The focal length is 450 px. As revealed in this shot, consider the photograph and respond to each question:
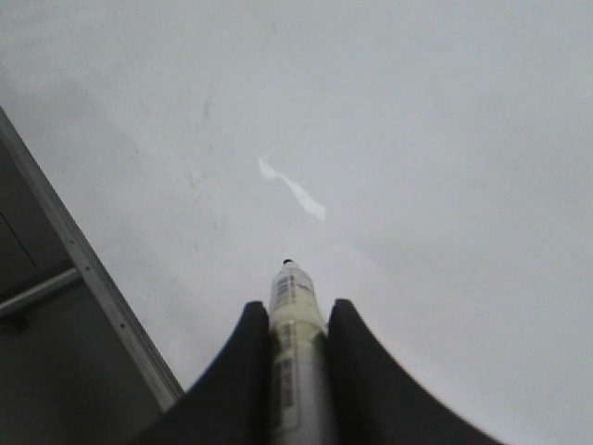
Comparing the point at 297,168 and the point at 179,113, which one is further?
the point at 179,113

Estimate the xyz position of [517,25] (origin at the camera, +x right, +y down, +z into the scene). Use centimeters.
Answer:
(10.4, -9.0, 21.9)

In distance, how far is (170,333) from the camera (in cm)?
30.3

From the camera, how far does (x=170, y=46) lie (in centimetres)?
35.5

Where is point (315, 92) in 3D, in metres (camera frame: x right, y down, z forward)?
(0.009, -0.073, 0.276)

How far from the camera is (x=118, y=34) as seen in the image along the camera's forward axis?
0.395 metres

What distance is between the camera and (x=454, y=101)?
229 millimetres

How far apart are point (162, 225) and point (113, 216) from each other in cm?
5.4

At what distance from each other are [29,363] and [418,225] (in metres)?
1.137

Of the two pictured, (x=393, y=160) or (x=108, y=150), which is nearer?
(x=393, y=160)

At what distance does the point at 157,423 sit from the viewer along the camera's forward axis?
67 millimetres

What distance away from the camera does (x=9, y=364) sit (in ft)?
3.591

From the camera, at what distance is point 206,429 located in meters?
0.064

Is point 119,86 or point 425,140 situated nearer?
point 425,140

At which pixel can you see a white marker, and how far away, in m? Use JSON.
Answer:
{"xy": [295, 324], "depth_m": 0.101}

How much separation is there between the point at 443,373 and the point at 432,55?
160 millimetres

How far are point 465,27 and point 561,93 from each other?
2.34 inches

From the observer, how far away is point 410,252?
22.9cm
